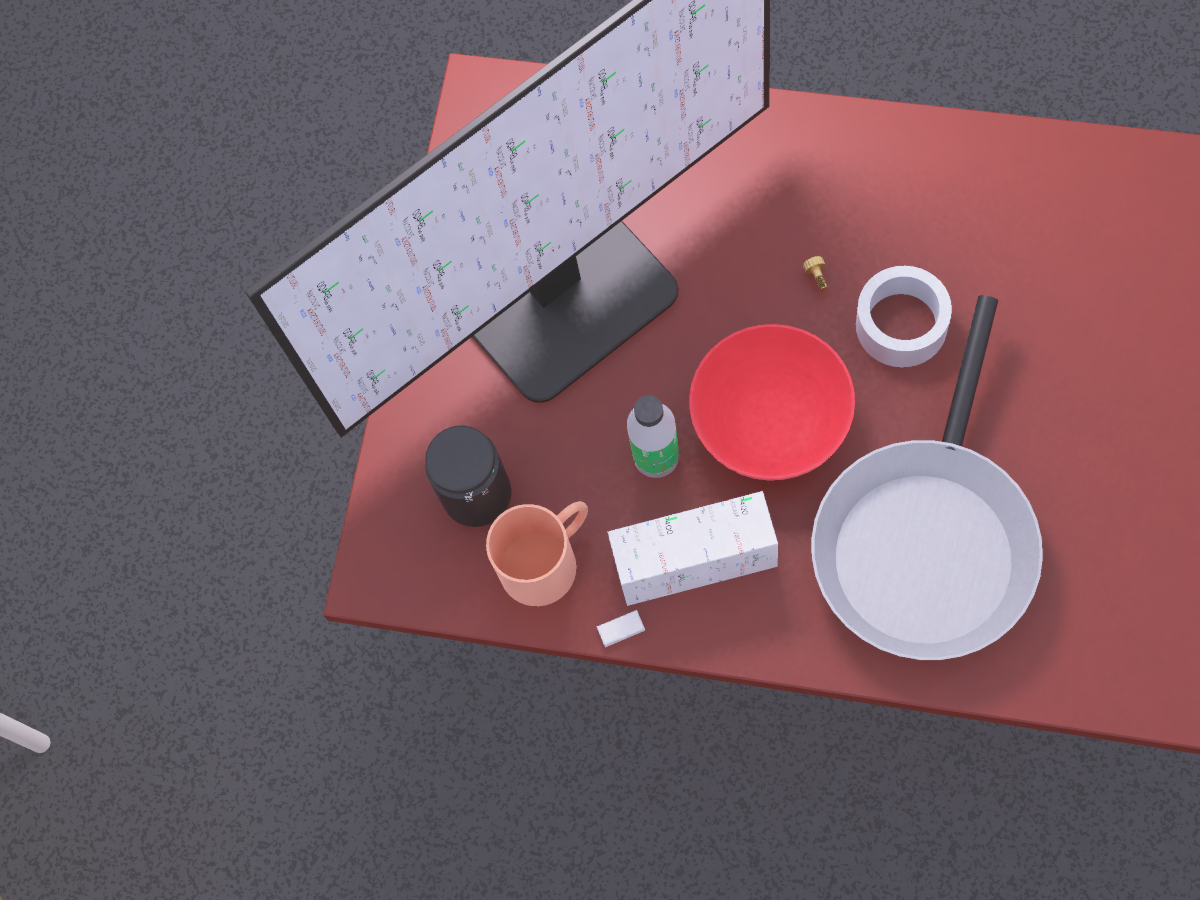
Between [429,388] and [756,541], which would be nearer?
[756,541]

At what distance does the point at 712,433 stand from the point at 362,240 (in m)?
0.51

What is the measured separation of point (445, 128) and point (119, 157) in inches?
40.22

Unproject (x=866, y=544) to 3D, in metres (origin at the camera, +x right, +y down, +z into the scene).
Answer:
(0.287, 0.102, 1.969)

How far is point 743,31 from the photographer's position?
186.0cm

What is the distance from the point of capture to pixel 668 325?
2.08 metres

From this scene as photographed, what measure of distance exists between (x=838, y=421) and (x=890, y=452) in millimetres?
67

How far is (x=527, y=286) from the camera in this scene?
1984 millimetres

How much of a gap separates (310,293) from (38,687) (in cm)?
128.4

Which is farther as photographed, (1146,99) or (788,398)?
(1146,99)

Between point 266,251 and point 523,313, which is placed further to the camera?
point 266,251

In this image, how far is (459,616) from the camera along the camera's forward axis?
1.99m

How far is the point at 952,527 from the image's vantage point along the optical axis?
196.7 cm

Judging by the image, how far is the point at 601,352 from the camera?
2.06m

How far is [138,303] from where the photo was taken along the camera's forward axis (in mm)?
2911

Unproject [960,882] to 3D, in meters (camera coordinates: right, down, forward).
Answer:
(0.496, 0.595, 2.516)

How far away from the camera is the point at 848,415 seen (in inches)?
77.50
